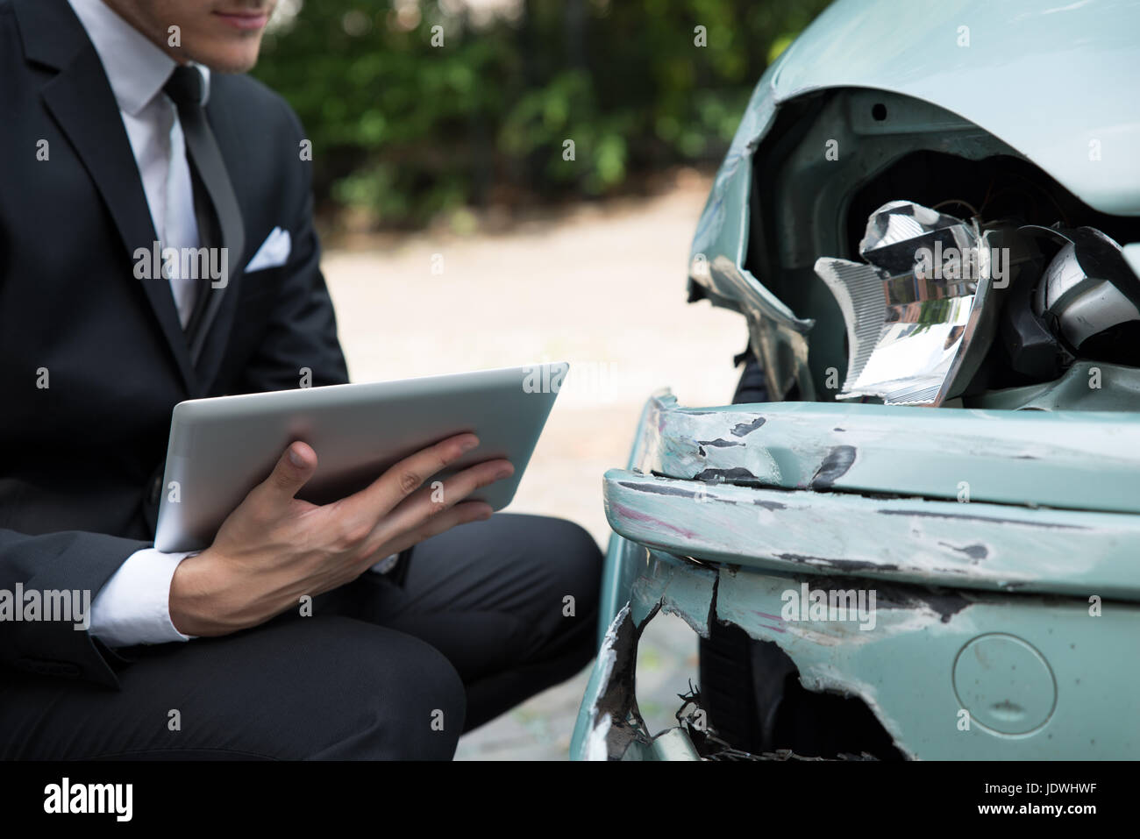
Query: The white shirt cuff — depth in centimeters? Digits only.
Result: 105.1
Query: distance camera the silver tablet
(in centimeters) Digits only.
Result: 102.2
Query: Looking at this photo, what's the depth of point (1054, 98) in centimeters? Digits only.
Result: 94.6
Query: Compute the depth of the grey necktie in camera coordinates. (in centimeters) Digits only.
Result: 123.1
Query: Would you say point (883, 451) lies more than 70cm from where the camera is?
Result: Yep.
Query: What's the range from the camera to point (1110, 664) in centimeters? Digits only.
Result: 87.2
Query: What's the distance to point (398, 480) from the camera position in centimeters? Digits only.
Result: 106.1
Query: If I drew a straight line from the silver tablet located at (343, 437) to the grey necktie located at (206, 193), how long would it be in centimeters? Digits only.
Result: 30.4
